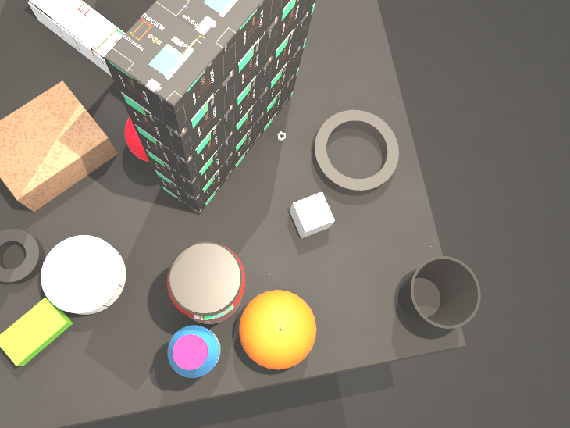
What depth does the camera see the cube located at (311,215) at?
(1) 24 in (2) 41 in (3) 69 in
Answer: 1
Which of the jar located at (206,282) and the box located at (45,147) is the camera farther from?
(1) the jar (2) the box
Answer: 2
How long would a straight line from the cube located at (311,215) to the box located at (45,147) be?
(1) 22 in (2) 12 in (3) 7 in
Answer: 2
